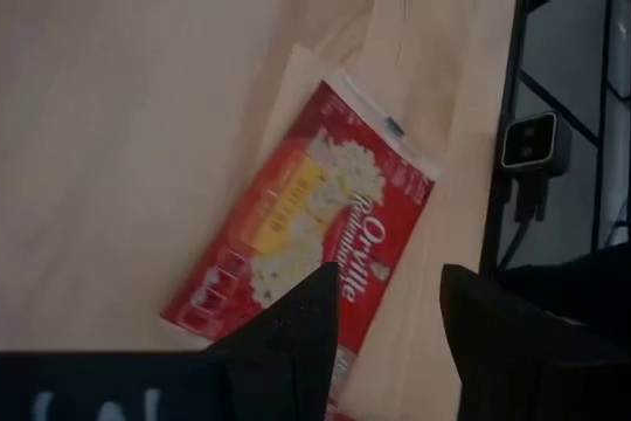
How far does the arm still need to advance before the fingertips are even with the popcorn bag at (328, 208)? Give it in millimetres. Answer in JSON.
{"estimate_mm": 116}
Sideways distance, fingertips to the popcorn bag at (328, 208)? Give it in millimetres. Answer in JSON. Positive means right.
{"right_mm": -28}
